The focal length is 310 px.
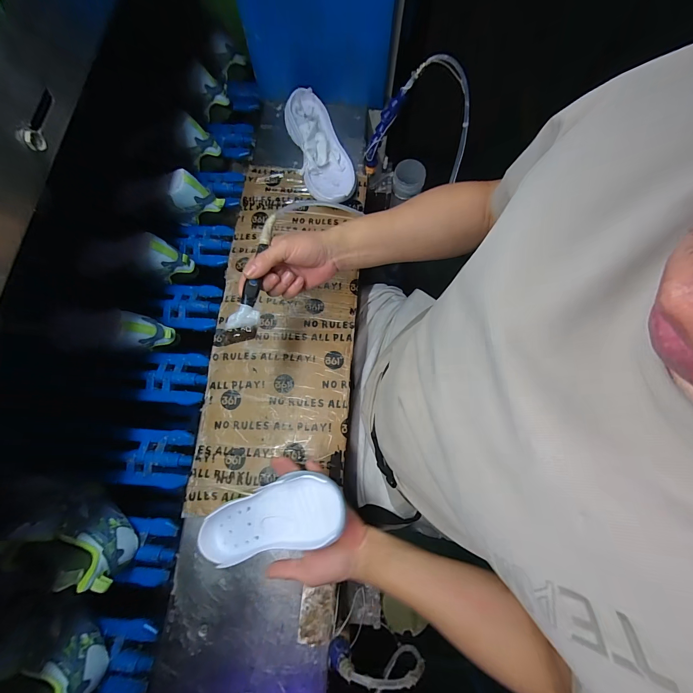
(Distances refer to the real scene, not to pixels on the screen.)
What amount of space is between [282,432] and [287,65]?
3.268ft

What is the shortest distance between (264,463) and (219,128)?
74.6cm

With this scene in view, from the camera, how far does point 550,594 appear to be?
17.3cm

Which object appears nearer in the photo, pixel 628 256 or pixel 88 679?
pixel 628 256

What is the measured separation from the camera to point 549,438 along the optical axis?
16.6cm

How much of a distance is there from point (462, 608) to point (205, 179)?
874 mm

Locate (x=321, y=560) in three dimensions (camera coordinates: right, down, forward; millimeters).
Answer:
(-32, 273, 399)

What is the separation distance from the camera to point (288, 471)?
441 mm

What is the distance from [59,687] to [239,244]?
2.248ft

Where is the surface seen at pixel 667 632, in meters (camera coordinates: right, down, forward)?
(0.133, 0.119, 0.130)

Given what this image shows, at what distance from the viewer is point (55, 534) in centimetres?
42.3

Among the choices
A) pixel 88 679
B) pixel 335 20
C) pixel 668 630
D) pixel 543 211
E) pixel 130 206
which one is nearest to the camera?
pixel 668 630

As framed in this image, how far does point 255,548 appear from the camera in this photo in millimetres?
432

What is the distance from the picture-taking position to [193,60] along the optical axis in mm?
635

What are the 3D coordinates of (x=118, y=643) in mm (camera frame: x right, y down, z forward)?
(-342, 446, 472)

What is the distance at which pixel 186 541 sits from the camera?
48.1 cm

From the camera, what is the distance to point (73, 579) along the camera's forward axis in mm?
407

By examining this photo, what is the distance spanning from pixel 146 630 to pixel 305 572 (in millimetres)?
303

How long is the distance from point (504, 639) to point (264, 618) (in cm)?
31.9

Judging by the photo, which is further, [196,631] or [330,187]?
[330,187]

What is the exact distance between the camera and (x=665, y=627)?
0.430ft

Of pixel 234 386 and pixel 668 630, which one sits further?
pixel 234 386

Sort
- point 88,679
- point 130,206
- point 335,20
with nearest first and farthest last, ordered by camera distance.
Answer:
point 88,679 < point 130,206 < point 335,20
